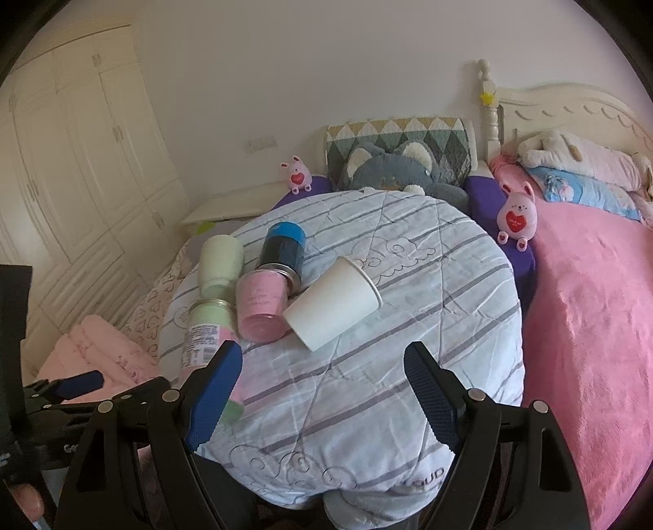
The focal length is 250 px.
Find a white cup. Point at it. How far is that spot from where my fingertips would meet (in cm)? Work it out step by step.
Where the fingertips would meet: pixel (324, 348), depth: about 12.9 cm
White cup: pixel (343, 295), depth: about 24.3 cm
Ahead = object depth - fingertip depth = 24.3 - 12.9 = 11.4 cm
Right of the fingertips: about 1.9 cm
Down from the fingertips: about -2.1 cm
Distance = sqrt(ahead^2 + right^2 + down^2) = sqrt(11.4^2 + 1.9^2 + (-2.1)^2) = 11.7 cm
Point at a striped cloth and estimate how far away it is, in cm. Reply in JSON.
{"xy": [332, 424], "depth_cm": 19.4}
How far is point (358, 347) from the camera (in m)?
0.252
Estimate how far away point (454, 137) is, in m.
0.837
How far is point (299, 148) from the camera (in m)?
1.344
